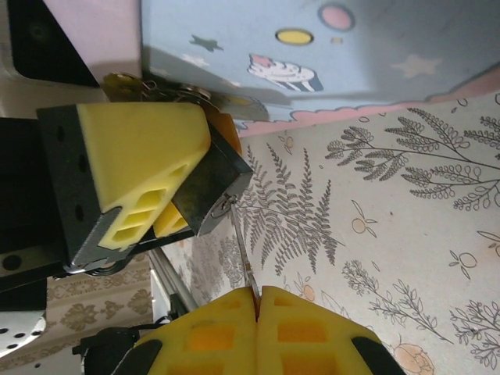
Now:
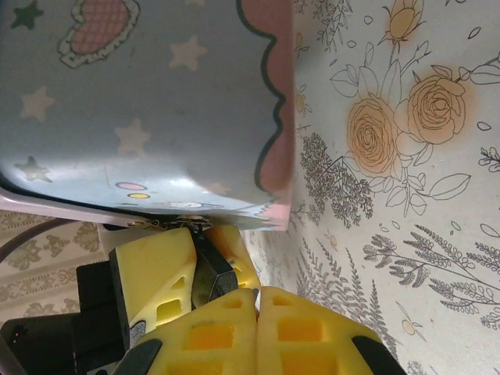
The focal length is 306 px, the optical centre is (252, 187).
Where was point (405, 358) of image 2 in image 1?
[343, 258]
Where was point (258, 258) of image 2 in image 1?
hidden
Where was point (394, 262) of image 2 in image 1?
[364, 156]
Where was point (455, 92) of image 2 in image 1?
out of view
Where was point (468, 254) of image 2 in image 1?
[466, 132]
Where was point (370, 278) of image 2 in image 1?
[327, 179]
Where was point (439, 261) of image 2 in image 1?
[425, 146]
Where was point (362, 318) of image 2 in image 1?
[302, 225]
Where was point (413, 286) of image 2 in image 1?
[381, 179]
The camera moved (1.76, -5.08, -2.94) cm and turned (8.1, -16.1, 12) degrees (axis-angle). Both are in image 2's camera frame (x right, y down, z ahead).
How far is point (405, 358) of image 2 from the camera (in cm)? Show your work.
In image 1: (343, 258)
Lens distortion: small
With the camera's turn undone = (343, 258) rotated by (-8.1, 16.1, -12) degrees = (476, 285)
Shift in y = 285 - 358 = -73 px
Pixels from centre = 285 - 187 = 98 px
Depth = (focal length × move down - pixels from centre × move ahead) / shift = (306 × (-5.08) - 98 × (-2.94)) / (-73) = (-1554.48 - (-288.12)) / (-73) = -1266.36 / (-73) = 17.3 cm
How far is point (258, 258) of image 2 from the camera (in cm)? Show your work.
In image 1: hidden, so can't triangulate
Depth by eye ≈ 46.5 cm
